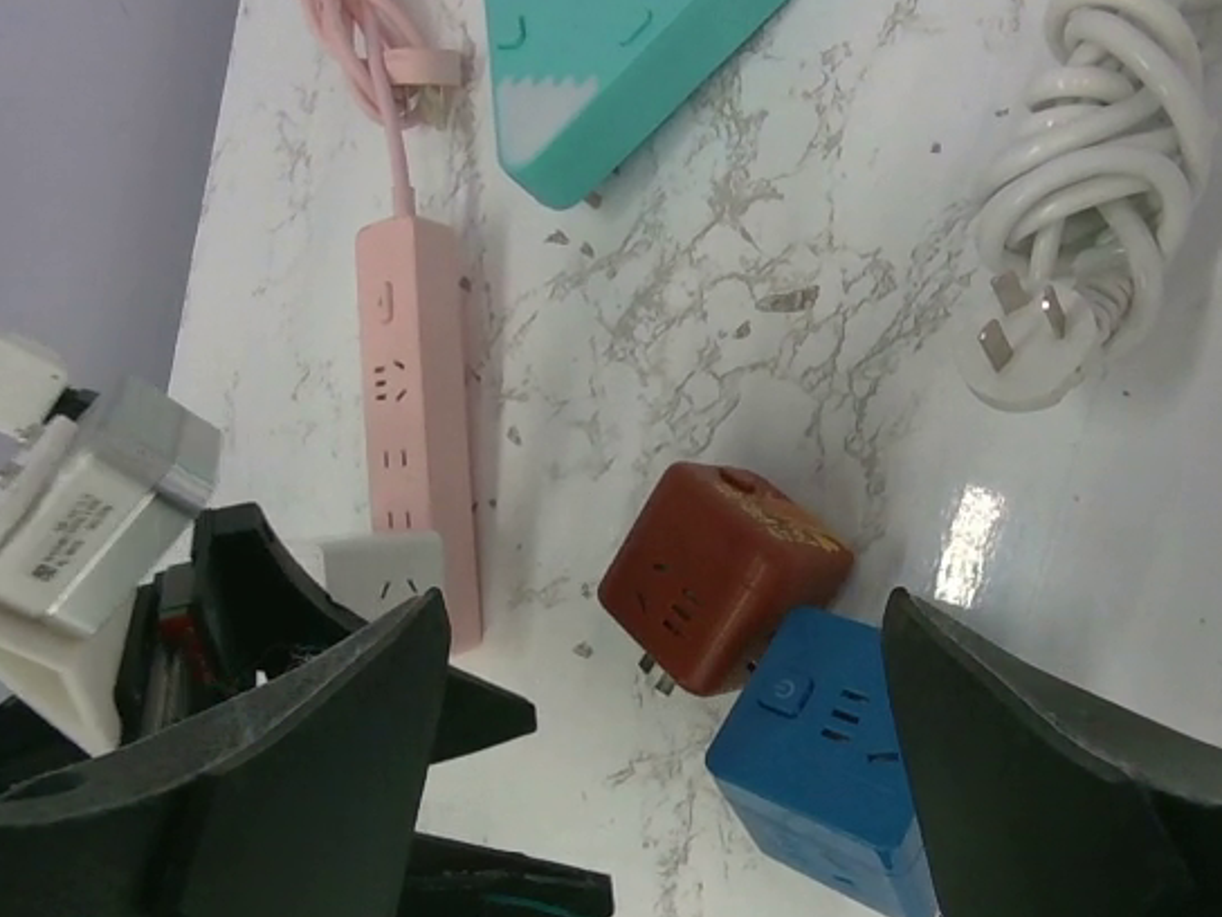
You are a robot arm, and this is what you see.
1. If I put my fingers on the right side of the pink power strip, from the camera's view, are they between the pink power strip and the blue cube at (805,760)?
Options: no | yes
yes
2. If the arm adds an item to the right end of the row formed by the blue cube at (805,760) and the pink power strip, which one does it go next to, the pink power strip or the blue cube at (805,760)?
Options: the blue cube | the pink power strip
the blue cube
3. Cropping slivers off the image's upper edge, which object is lost sooner, the teal plug or the pink power strip?
Options: the teal plug | the pink power strip
the teal plug
4. If the pink power strip and the blue cube at (805,760) were towed in a line straight toward the camera, would the blue cube at (805,760) be in front?
Options: yes | no
yes
